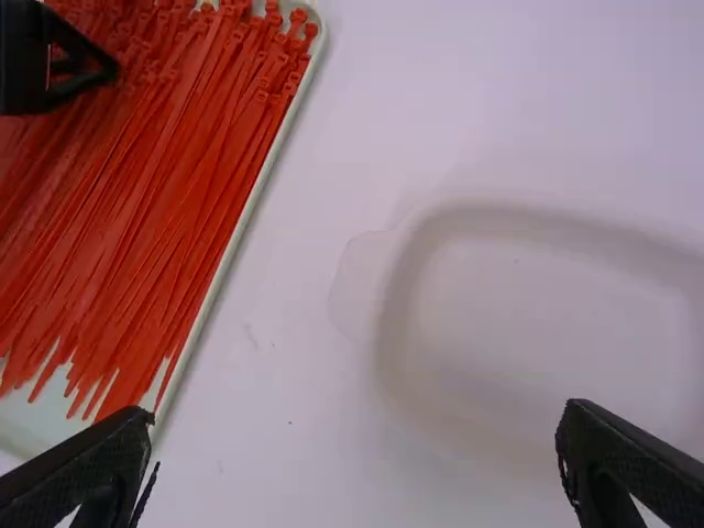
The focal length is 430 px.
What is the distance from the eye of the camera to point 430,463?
24.4 centimetres

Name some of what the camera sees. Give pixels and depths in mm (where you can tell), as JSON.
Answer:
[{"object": "translucent white container", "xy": [517, 319], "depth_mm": 253}, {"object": "tie tails", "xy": [133, 208]}]

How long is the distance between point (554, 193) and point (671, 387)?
4.99 inches

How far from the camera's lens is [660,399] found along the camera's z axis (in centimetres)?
23.0

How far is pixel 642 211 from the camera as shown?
25.7 centimetres

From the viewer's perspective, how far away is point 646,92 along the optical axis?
0.275 m

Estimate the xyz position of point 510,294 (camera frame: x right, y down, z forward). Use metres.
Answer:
(0.094, 0.015, 0.258)

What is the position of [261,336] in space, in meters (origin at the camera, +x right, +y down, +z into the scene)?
(-0.060, 0.043, 0.279)

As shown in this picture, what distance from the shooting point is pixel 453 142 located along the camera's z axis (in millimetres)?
290

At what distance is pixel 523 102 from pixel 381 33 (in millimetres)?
118

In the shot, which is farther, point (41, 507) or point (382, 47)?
point (382, 47)

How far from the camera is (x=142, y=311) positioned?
0.952ft

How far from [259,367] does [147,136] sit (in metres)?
0.193

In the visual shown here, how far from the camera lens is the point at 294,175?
30.4 cm

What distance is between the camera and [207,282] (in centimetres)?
28.7

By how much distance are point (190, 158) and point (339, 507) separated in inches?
9.89

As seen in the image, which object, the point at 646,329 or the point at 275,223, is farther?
the point at 275,223

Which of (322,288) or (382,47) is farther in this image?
(382,47)
